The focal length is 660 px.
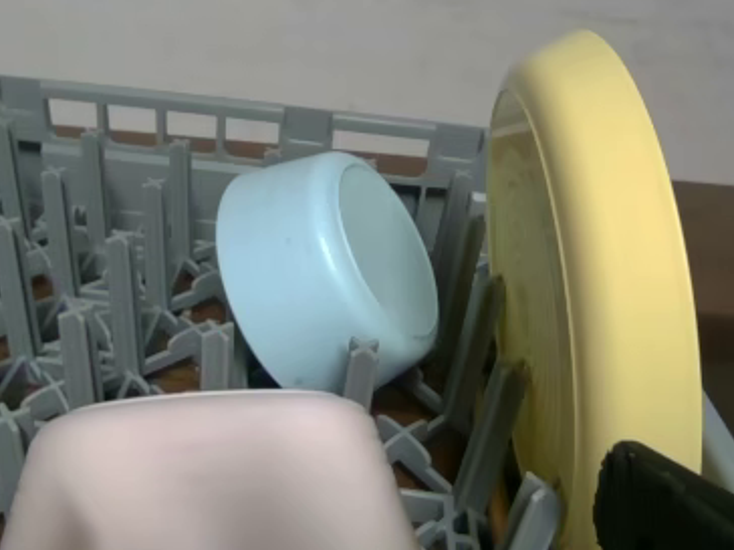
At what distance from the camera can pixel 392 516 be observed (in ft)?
0.544

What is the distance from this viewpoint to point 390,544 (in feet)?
0.521

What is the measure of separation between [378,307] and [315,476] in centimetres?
11.0

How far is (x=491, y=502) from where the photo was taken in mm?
276

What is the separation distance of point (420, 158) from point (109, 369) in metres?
0.238

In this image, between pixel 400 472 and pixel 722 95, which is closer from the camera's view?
pixel 400 472

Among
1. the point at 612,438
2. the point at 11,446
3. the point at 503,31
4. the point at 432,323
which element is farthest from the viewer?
the point at 503,31

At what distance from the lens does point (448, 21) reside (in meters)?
0.551

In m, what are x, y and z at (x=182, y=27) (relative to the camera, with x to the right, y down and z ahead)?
(-0.158, -0.212, 0.536)

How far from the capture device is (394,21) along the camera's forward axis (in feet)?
1.795

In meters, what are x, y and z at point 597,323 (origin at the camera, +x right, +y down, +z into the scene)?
(0.052, 0.011, 0.158)

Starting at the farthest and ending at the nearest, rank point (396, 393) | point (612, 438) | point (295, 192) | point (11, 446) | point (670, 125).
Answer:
1. point (670, 125)
2. point (396, 393)
3. point (295, 192)
4. point (11, 446)
5. point (612, 438)

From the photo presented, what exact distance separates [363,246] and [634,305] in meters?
0.126

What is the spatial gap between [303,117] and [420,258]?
0.488 ft

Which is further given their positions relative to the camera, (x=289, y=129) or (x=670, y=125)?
(x=670, y=125)

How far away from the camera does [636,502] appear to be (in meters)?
0.091

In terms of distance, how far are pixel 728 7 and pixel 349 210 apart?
465mm

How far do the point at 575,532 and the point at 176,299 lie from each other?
251 mm

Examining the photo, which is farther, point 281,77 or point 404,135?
point 281,77

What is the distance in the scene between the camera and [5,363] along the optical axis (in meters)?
0.301

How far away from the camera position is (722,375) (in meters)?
0.403

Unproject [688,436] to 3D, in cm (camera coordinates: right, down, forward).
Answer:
(6.9, 3.5, 15.3)

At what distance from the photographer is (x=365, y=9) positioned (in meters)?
0.539
